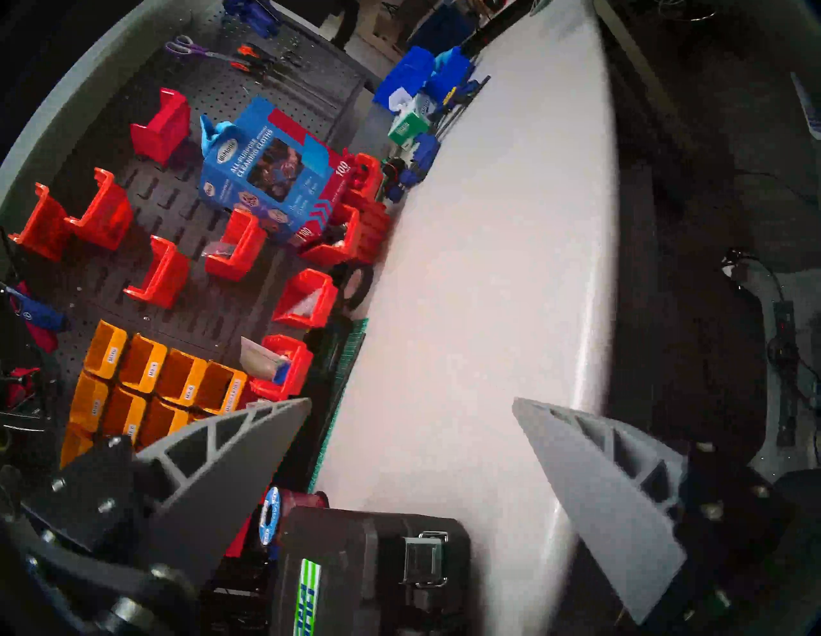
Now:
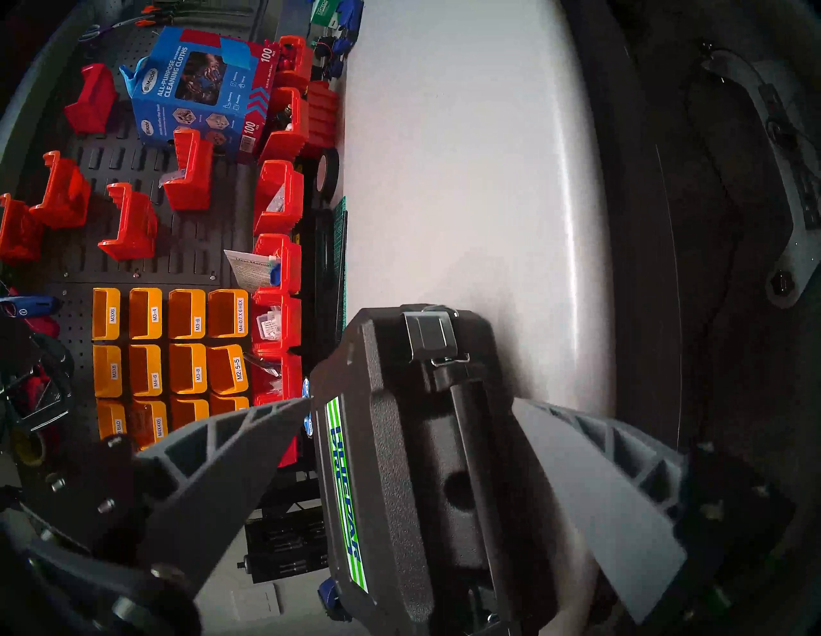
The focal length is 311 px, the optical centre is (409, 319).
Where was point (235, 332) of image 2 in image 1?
[221, 411]
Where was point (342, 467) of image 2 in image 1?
[306, 622]
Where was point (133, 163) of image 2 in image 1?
[183, 209]
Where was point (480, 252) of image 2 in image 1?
[480, 471]
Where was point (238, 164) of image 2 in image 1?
[281, 248]
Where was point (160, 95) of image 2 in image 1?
[233, 171]
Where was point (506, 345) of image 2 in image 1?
[479, 562]
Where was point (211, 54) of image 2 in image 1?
[293, 148]
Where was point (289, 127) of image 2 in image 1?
[340, 244]
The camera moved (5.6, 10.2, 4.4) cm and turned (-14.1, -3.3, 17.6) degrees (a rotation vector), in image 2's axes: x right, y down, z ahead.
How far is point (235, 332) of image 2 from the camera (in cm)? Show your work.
Same point in image 1: (221, 411)
Lens distortion: too large to triangulate
Depth by eye ≈ 57.0 cm
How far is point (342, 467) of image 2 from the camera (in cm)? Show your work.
Same point in image 1: (306, 622)
Lens distortion: too large to triangulate
Depth by eye ≈ 24.8 cm
